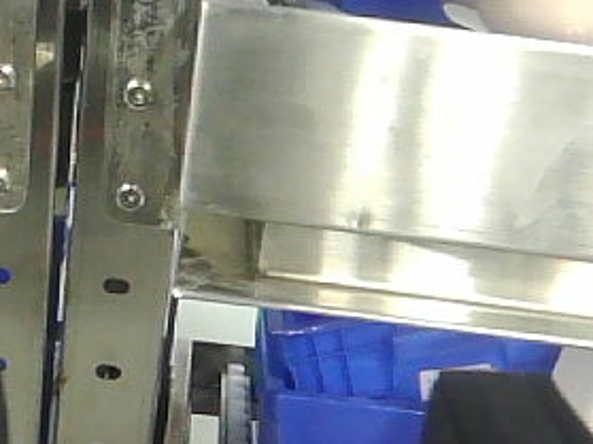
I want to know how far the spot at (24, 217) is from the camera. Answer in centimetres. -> Around 43.6 cm.
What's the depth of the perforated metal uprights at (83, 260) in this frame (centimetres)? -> Approximately 44.4 cm.
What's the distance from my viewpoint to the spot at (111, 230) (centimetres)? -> The depth is 44.2 cm.
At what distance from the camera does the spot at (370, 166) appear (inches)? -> Around 13.8 in.
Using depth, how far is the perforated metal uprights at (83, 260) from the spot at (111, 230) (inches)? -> Around 0.7 in.
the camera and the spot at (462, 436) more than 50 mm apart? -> Yes.
